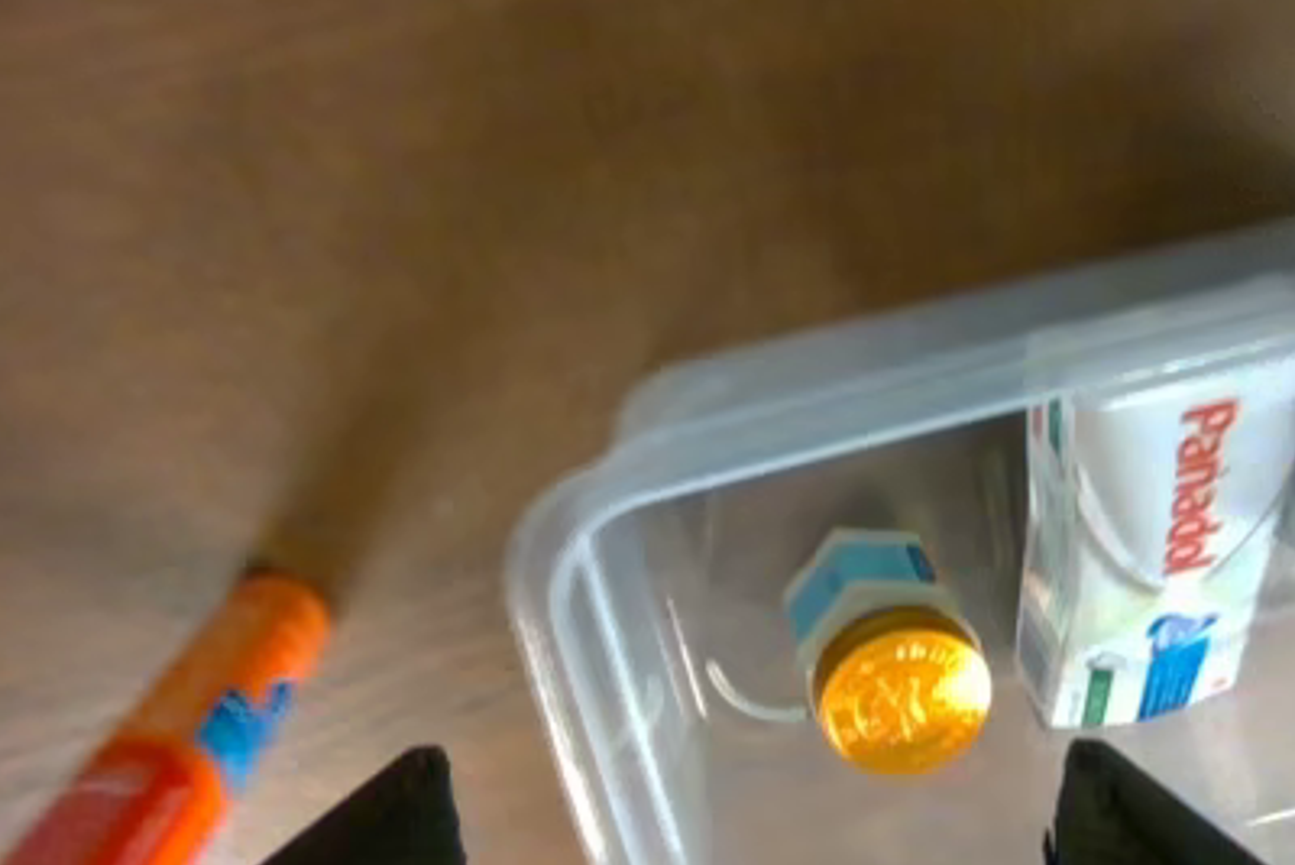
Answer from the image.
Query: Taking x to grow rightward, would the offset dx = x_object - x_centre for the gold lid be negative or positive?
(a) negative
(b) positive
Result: b
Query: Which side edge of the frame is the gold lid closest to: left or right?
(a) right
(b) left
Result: a
